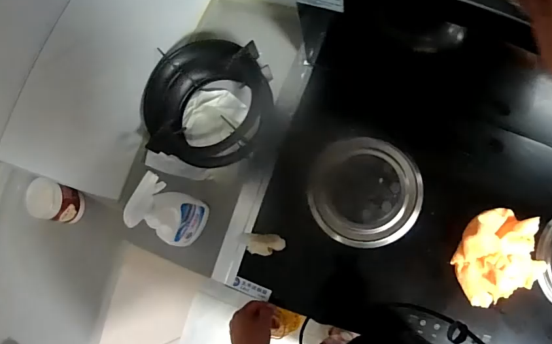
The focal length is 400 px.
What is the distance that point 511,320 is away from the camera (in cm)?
67.2

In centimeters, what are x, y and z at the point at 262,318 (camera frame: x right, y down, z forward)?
(-2.8, 25.6, 67.1)

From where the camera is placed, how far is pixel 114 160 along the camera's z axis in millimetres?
751

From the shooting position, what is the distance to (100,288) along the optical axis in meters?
0.830

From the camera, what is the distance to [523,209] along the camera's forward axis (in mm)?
825

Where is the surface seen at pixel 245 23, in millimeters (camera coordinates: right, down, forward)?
(-75, -338, 876)

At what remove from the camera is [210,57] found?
789 millimetres

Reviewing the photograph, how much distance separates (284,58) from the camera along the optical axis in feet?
2.809

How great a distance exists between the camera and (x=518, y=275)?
0.672 metres

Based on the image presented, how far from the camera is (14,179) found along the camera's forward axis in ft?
2.852

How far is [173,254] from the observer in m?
0.815

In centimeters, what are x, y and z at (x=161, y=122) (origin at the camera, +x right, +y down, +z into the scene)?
(-21.8, -9.2, 73.6)

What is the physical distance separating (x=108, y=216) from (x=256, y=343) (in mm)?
449
